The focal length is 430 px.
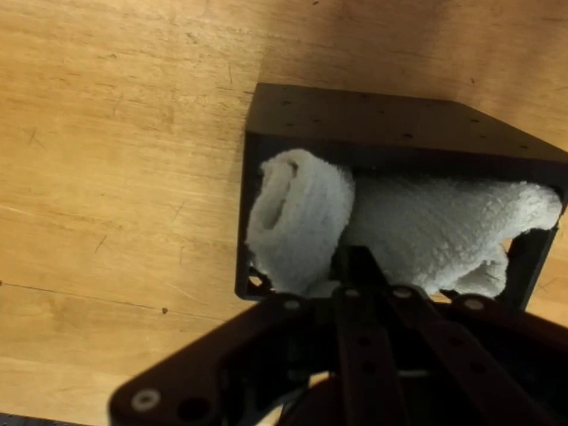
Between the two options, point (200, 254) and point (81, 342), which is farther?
point (81, 342)

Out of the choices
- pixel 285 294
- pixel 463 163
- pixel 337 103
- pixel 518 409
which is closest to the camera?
pixel 518 409

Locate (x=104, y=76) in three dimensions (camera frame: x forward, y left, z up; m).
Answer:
(0.284, 0.118, 0.090)

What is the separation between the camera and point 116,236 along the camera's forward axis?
0.332m

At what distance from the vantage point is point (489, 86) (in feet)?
0.955

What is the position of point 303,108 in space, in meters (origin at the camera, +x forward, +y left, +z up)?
(0.211, -0.009, 0.051)

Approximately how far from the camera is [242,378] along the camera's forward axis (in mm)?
101

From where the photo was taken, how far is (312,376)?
12.6 centimetres

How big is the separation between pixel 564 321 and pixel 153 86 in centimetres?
37.7

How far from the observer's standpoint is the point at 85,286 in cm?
35.0

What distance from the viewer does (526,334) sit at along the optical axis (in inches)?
4.24

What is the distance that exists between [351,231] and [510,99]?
0.647 feet

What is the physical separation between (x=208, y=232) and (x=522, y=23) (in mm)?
252

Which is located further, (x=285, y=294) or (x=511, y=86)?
(x=511, y=86)

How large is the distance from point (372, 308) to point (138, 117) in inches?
9.14

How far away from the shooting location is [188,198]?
0.320 m

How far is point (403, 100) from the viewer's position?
0.273 metres

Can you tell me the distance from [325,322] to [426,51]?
22.3cm

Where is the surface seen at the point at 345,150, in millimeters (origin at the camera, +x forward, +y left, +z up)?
(161, -23, 23)

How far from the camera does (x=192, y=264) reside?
34.3 centimetres

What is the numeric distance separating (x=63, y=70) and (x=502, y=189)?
0.879 feet

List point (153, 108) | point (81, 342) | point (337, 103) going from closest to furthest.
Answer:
point (337, 103)
point (153, 108)
point (81, 342)

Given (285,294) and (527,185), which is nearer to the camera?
(285,294)
